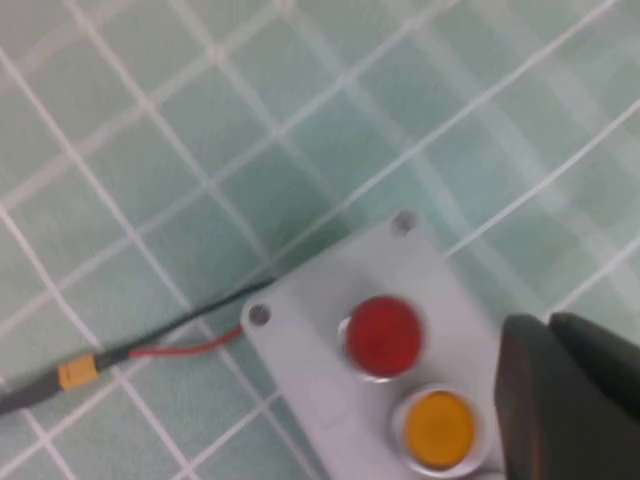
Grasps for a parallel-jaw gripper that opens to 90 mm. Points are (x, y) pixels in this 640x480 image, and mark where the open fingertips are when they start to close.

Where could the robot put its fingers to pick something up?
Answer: [[365, 412], [393, 267]]

